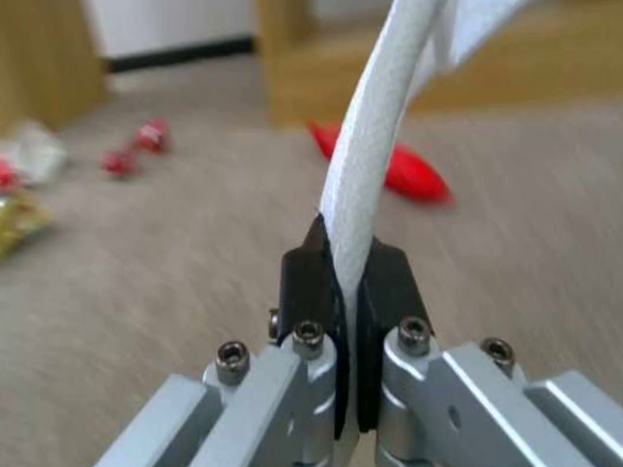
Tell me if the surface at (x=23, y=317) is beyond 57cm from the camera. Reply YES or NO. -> NO.
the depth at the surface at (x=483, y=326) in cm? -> Roughly 30.5cm.
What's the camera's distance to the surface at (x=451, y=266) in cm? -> Roughly 35.9cm.
